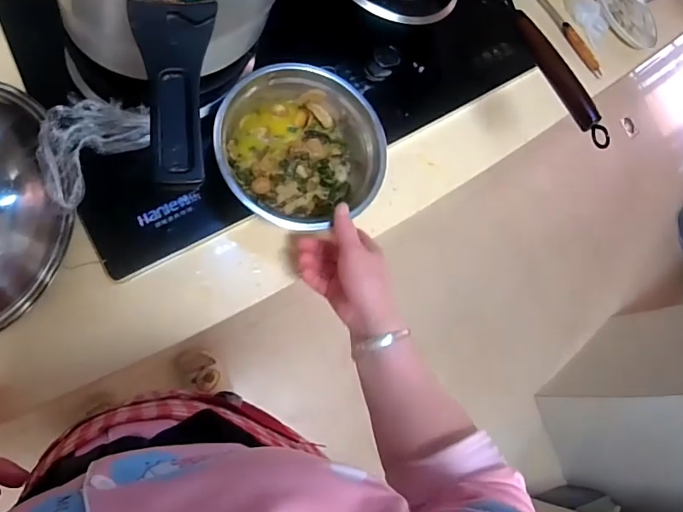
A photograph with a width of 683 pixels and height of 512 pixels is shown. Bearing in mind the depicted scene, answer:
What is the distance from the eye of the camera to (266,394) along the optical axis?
4.505 feet

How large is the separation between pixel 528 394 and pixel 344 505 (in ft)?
4.88

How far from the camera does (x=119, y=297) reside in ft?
1.74

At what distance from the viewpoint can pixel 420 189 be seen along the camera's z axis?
0.68 m

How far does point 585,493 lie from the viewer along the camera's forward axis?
4.938ft

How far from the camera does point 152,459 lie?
308 mm

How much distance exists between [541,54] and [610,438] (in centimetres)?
136.9

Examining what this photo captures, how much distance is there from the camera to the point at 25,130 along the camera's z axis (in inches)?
19.48

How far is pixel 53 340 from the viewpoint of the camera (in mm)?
501

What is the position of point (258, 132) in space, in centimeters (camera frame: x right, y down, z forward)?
(-9.5, -14.3, 59.5)

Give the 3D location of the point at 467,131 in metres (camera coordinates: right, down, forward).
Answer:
(0.186, -0.171, 0.733)

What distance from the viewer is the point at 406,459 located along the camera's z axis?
1.392 feet

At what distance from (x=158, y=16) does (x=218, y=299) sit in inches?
12.67

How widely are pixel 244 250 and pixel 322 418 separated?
998 mm

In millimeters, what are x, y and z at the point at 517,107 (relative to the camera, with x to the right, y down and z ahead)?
(292, -225, 794)

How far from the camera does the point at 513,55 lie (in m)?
0.78
